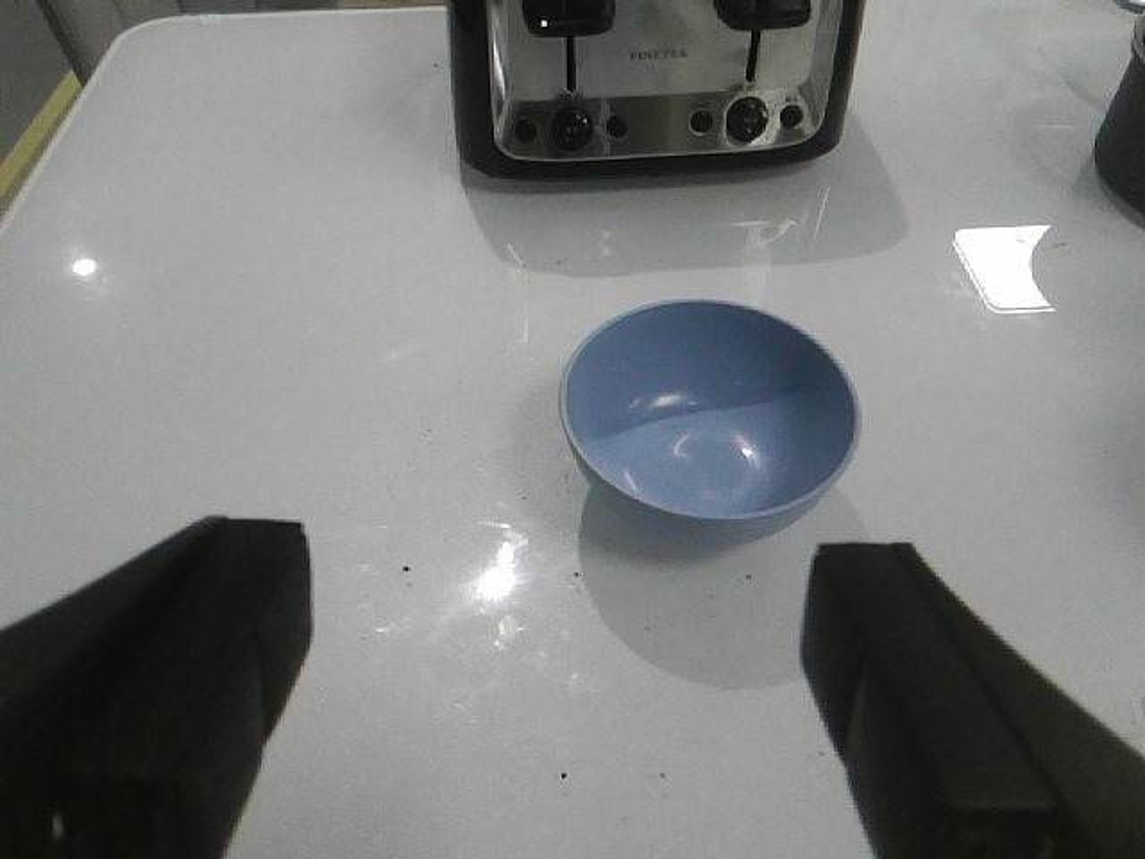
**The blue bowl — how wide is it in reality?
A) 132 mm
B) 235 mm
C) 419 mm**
A

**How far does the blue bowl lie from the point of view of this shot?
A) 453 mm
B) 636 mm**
A

